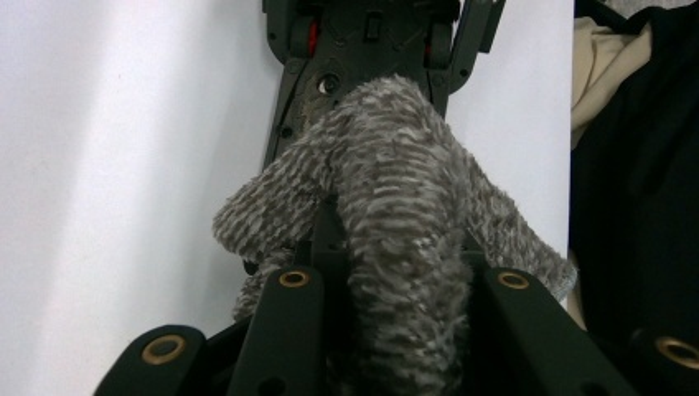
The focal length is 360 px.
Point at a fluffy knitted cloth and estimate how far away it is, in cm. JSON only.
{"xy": [379, 154], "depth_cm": 8.0}
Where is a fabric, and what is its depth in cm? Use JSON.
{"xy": [633, 177], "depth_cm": 22.7}
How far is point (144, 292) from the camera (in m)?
0.16
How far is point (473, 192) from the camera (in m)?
0.09
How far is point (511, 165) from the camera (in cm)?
17.5
